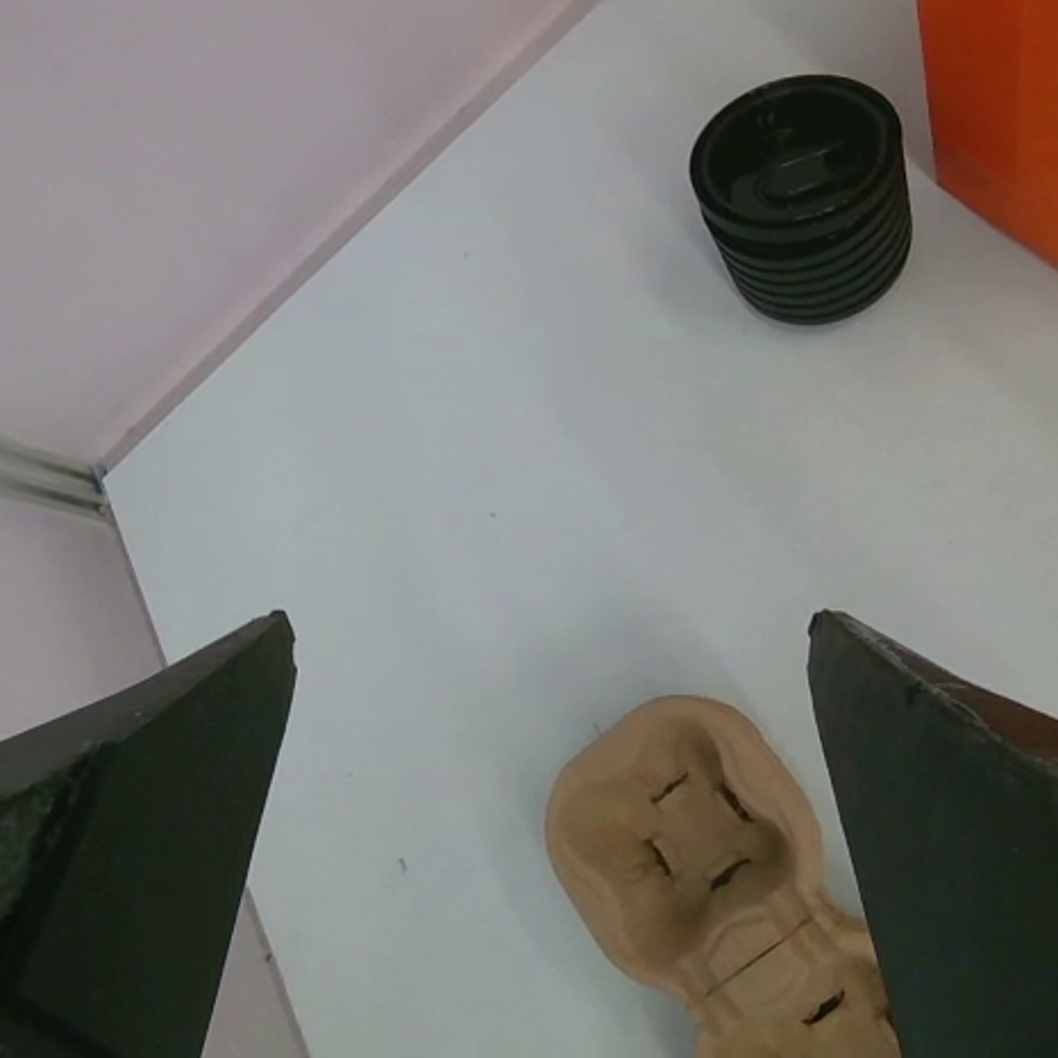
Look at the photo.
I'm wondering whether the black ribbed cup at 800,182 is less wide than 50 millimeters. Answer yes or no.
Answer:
No
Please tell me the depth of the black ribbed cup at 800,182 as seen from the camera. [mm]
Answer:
Around 401 millimeters
